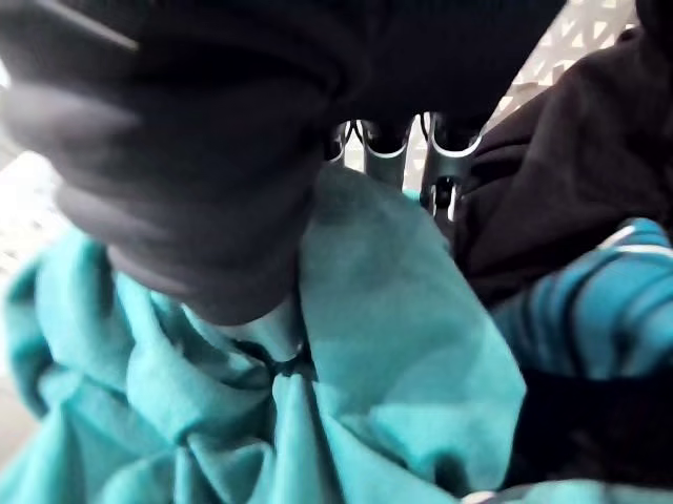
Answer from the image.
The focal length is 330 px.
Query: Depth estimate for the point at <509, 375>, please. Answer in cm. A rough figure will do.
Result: 10 cm, roughly.
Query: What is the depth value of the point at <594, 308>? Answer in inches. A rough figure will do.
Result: The depth is 4 in.
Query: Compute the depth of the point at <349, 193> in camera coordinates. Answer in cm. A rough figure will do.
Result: Close to 10 cm.
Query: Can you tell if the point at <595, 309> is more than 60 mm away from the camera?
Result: yes
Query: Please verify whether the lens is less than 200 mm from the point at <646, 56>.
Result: yes
